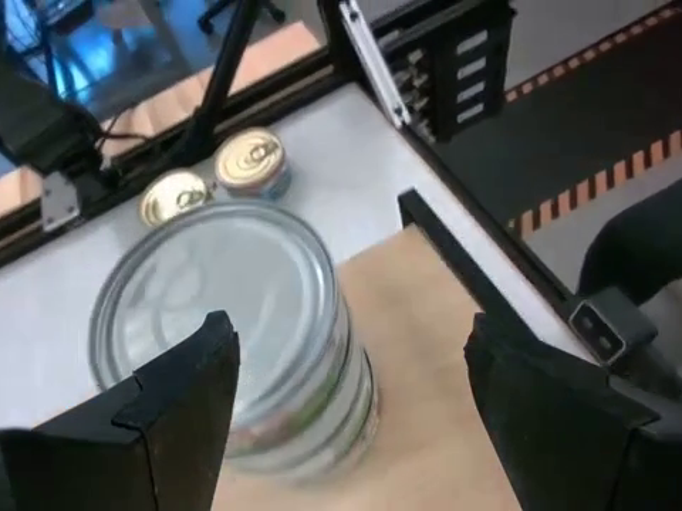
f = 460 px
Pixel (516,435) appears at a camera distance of 8.6 centimeters.
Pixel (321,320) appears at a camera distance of 14.1 centimeters.
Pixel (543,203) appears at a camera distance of 138.6 centimeters.
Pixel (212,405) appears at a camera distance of 8.3 centimeters.
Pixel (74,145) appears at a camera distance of 50.7 centimeters.
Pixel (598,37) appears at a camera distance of 170.3 centimeters.
